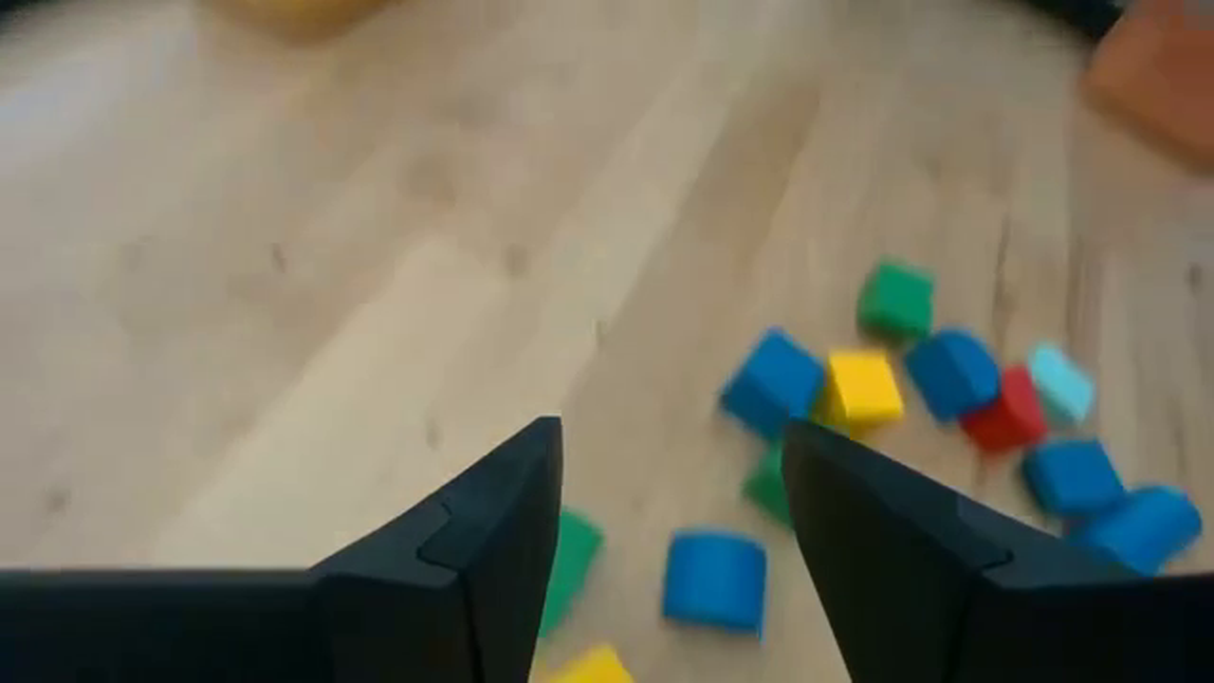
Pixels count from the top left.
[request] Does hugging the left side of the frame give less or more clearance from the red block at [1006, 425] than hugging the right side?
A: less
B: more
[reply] B
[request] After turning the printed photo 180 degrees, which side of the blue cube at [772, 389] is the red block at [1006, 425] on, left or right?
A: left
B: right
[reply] A
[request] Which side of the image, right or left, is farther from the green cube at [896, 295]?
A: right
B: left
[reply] B
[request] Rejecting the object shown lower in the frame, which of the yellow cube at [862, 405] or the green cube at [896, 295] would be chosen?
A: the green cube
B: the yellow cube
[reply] A
